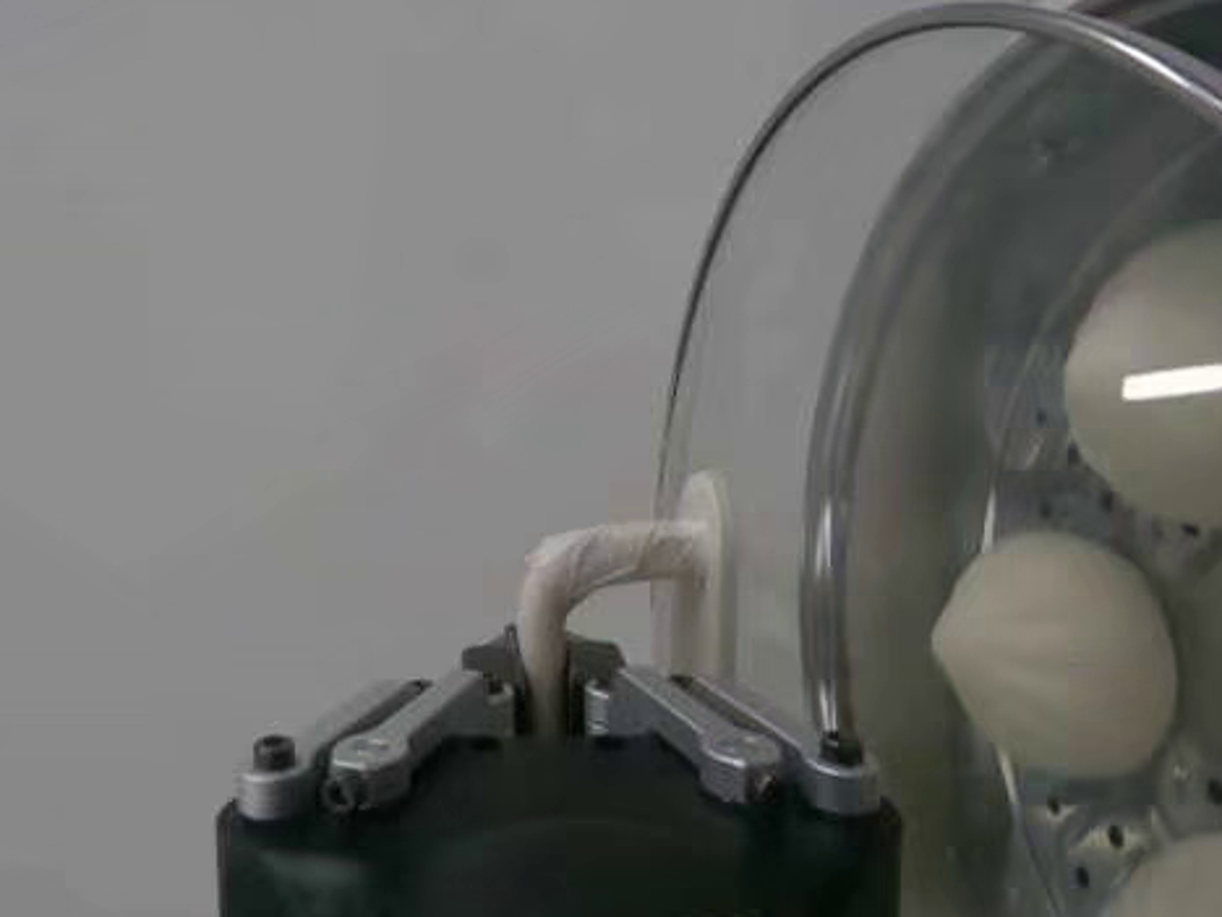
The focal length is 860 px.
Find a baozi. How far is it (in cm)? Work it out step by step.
Location: (1058, 654)
Endpoints: (1011, 759), (1114, 554)
Size in the image = √((1114 - 1011)² + (759 - 554)²) = 229 px
Physical size ≈ 6.8 cm
Depth = focal length × physical size / size in the image = 860 × 6.8 / 229 = 25.5 cm
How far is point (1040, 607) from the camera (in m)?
0.250
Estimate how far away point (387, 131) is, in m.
0.536
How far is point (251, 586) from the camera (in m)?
0.522
